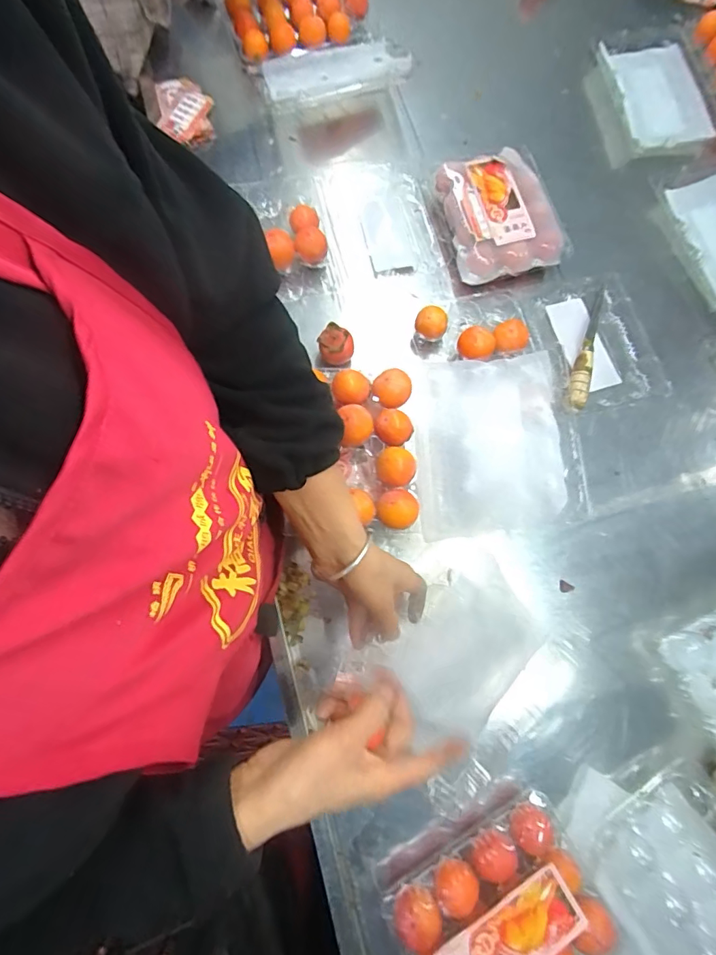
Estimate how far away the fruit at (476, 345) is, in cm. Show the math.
Edges: (457, 342), (495, 342)
Real size parallel to the image plane ≈ 5.1 cm
Size in the image = 495 − 457 = 38 px
Focal length ≈ 460 px
Distance = focal length × real size / size in the image = 460 × 5.1 / 38 = 61.7 cm
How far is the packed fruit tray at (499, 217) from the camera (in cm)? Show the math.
Edges: (483, 157), (516, 276)
Real size parallel to the image plane ≈ 17.5 cm
Size in the image = √((516 − 483)² + (276 − 157)²) = 123 px
Distance = focal length × real size / size in the image = 460 × 17.5 / 123 = 65.4 cm
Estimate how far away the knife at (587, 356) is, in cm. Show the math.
Edges: (599, 289), (577, 410)
Real size parallel to the image plane ≈ 16.7 cm
Size in the image = √((599 − 577)² + (410 − 289)²) = 123 px
Distance = focal length × real size / size in the image = 460 × 16.7 / 123 = 62.5 cm
